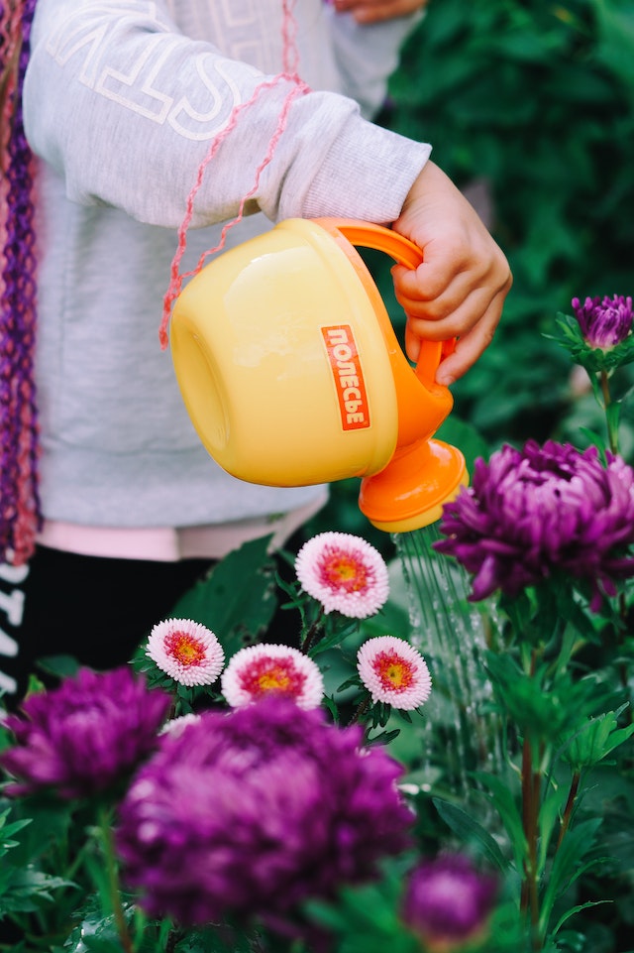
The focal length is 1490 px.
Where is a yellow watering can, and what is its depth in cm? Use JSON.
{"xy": [316, 373], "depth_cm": 69.8}
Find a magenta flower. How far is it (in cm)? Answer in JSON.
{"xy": [258, 815], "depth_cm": 48.8}
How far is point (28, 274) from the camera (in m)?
0.912
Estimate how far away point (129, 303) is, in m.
0.920
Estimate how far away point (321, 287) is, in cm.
69.9
